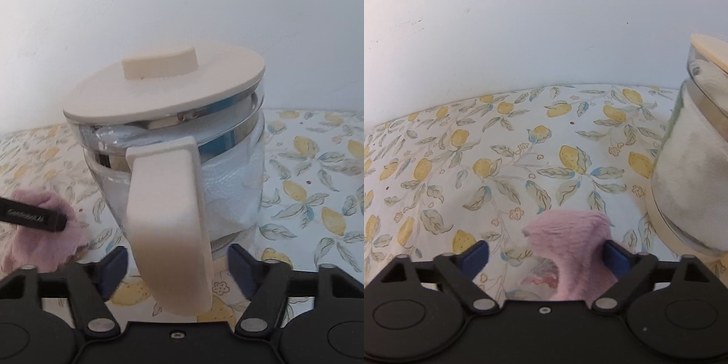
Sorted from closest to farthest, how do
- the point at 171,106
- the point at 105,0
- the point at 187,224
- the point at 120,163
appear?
1. the point at 187,224
2. the point at 171,106
3. the point at 120,163
4. the point at 105,0

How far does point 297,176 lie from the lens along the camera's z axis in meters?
0.315

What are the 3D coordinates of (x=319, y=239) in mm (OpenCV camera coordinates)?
(144, 59, 239)

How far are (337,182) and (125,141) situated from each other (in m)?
0.285

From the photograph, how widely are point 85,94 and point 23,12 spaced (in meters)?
0.484

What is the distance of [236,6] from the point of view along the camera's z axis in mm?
355

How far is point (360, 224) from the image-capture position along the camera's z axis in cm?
23.9

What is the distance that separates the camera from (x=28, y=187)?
384 mm

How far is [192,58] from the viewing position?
0.154 m

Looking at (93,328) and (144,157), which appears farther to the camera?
(144,157)

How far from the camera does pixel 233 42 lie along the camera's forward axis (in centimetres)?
40.2

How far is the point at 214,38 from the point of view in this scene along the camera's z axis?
0.404 m

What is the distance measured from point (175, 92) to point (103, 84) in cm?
7.1

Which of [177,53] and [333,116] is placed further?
[333,116]

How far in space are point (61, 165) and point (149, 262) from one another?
1.272 feet

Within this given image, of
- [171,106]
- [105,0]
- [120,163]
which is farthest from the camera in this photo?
[105,0]

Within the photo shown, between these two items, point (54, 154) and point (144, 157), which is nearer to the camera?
point (144, 157)

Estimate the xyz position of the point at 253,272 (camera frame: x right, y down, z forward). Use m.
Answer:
(0.029, 0.037, 0.098)

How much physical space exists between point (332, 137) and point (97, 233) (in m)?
0.370

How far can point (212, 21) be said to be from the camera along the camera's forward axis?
0.381 meters

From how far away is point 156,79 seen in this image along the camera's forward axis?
0.154m

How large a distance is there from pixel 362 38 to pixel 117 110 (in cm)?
46.8

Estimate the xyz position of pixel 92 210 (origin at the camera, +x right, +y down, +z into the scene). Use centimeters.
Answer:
(-11.9, 3.7, 32.7)
